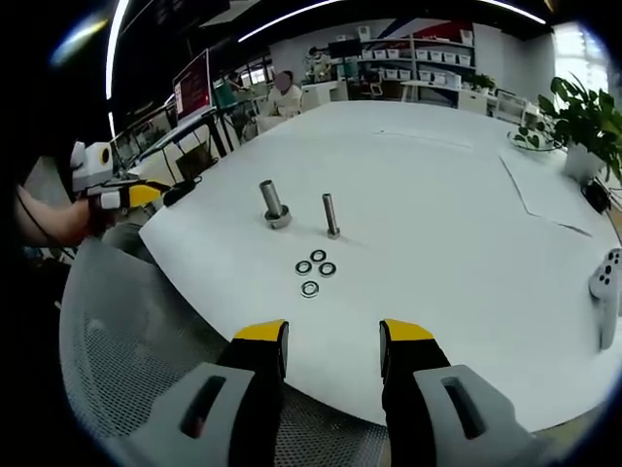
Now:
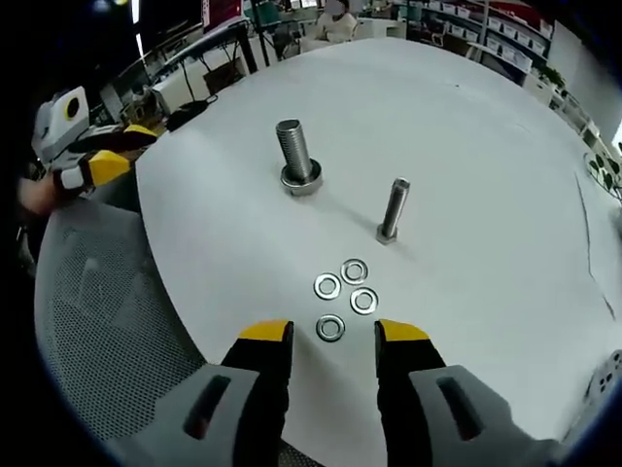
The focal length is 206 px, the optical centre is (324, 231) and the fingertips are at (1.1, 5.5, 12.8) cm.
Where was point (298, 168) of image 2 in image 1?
[274, 209]
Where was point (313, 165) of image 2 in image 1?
[283, 208]
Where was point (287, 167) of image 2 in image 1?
[268, 210]
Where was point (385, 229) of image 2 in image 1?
[331, 228]
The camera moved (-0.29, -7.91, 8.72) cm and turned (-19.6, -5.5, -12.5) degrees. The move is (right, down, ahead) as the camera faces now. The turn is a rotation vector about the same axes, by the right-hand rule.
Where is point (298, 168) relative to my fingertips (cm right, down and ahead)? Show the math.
In image 1: (274, 209)
Lens distortion: small
With the camera's turn undone = (274, 209) rotated by (19.6, 5.5, 12.5) degrees = (305, 124)
Disparity in y = 124 - 168 = -44 px
Pixels from centre = 124 - 231 = -107 px
Depth = (focal length * move down - pixels from centre * move ahead) / disparity = (206 * (-7.91) - (-107) * 8.72) / (-44) = (-1629.46 - (-933.04)) / (-44) = -696.42 / (-44) = 15.8 cm
Right of the camera ~ -2.0 cm
Down from the camera ~ -5.0 cm
Offset = (right, down, depth) - fingertips = (-2.0, -5.0, 15.8) - (1.1, 5.5, 12.8) = (-3.1, -10.5, 3.0) cm
Is that point where the fingertips would close? no
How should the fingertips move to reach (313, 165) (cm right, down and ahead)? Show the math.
In image 1: (283, 208)
Lens distortion: small
With the camera's turn undone = (283, 208) rotated by (19.6, 5.5, 12.5) degrees = (315, 125)
Disparity in y = 125 - 165 = -40 px
Pixels from centre = 125 - 231 = -106 px
Depth = (focal length * move down - pixels from centre * move ahead) / disparity = (206 * (-7.91) - (-106) * 8.72) / (-40) = (-1629.46 - (-924.32)) / (-40) = -705.14 / (-40) = 17.6 cm
Right of the camera ~ -1.0 cm
Down from the camera ~ -5.9 cm
Offset = (right, down, depth) - fingertips = (-1.0, -5.9, 17.6) - (1.1, 5.5, 12.8) = (-2.1, -11.4, 4.8) cm
Is that point where the fingertips would close? no
